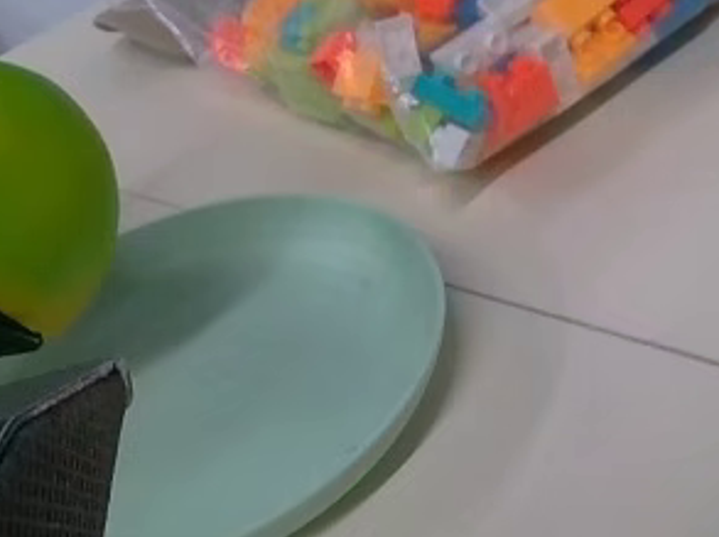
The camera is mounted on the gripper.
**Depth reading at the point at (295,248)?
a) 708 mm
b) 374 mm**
b

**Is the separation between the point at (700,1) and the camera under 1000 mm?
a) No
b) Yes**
b

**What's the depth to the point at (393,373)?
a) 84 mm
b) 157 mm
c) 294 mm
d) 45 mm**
c

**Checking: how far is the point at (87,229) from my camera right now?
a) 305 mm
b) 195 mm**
a

